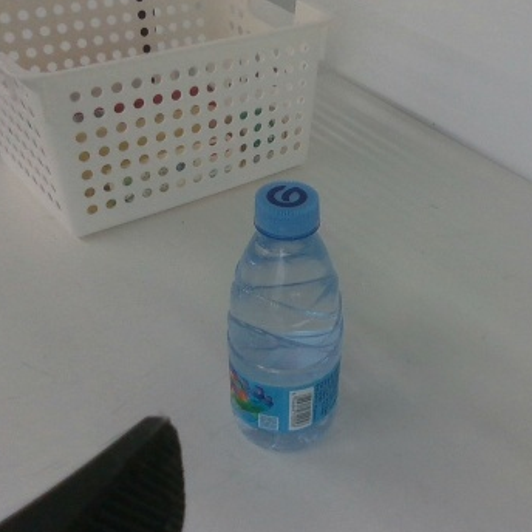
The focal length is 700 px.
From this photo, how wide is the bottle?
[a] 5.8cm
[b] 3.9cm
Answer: [a] 5.8cm
